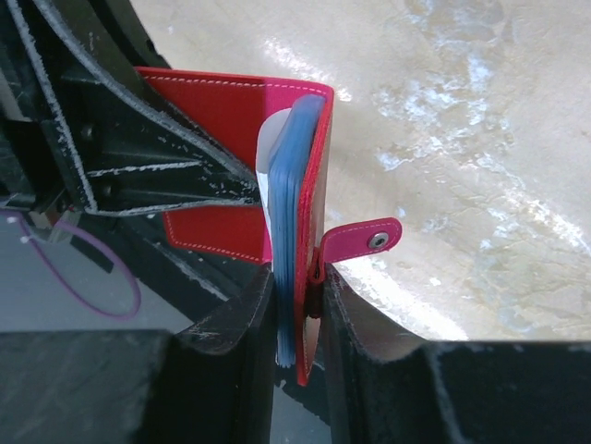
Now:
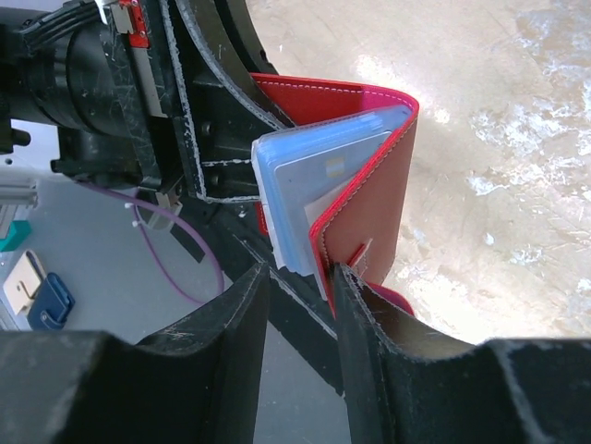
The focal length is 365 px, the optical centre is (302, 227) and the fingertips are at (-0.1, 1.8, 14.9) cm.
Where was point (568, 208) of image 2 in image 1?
[466, 175]
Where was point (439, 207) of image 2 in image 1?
[351, 186]
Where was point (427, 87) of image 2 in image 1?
[327, 66]
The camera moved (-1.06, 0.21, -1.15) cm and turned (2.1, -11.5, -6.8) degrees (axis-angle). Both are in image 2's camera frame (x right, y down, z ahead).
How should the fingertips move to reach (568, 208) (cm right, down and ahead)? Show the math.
Same point in image 1: (466, 175)
Lens distortion: small
Without the rotation = (466, 175) rotated by (-2.1, 11.5, 6.8) degrees = (568, 210)
Parallax in y = 210 - 208 = 2 px, too small to triangulate
Depth by eye: about 28.8 cm
Right of the camera: about 21.3 cm
Down from the camera: about -1.5 cm
Offset = (right, down, depth) - fingertips = (21.3, -1.5, 28.8) - (-0.1, 1.8, 14.9) = (21.4, -3.3, 13.9) cm
Would the fingertips close on that exact spot? no
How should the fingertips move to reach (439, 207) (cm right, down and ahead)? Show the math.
Same point in image 1: (351, 186)
Lens distortion: small
Without the rotation = (351, 186) rotated by (-2.1, 11.5, 6.8) degrees = (432, 209)
Parallax in x = 432 - 439 = -7 px, too small to triangulate
Depth by eye: about 33.5 cm
Right of the camera = (x - centre x) * depth / focal length = (439 - 302) * 33.5 / 365 = 12.6 cm
Down from the camera = (y - centre y) * depth / focal length = (207 - 227) * 33.5 / 365 = -1.8 cm
Offset = (right, down, depth) - fingertips = (12.6, -1.8, 33.5) - (-0.1, 1.8, 14.9) = (12.7, -3.6, 18.6) cm
Would the fingertips close on that exact spot? no
